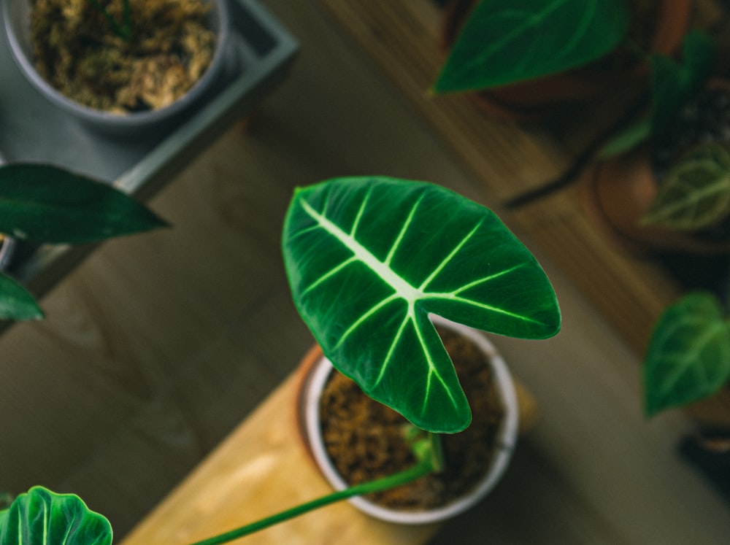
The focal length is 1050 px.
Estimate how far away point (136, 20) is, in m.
0.642
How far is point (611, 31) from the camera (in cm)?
62.3
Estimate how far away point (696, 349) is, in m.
0.679
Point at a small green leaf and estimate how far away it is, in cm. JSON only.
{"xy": [405, 281], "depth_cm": 47.3}
